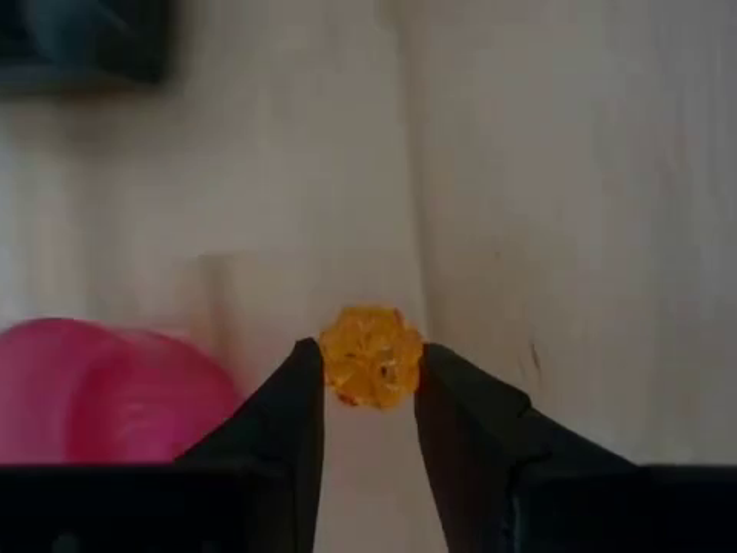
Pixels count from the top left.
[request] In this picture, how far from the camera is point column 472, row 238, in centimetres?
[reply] About 16.3 cm
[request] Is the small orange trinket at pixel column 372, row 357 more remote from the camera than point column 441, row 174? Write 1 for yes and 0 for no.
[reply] 0
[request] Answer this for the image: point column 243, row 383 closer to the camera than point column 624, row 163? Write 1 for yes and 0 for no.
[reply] 0
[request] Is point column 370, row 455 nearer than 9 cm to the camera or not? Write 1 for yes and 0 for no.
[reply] 0
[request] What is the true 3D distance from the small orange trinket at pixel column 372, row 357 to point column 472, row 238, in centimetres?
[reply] About 7.4 cm
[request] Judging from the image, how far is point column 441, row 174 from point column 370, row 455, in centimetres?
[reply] About 9.8 cm
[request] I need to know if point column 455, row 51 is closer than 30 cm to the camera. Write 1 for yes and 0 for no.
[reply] 1
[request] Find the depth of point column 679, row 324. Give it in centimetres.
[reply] About 14.9 cm
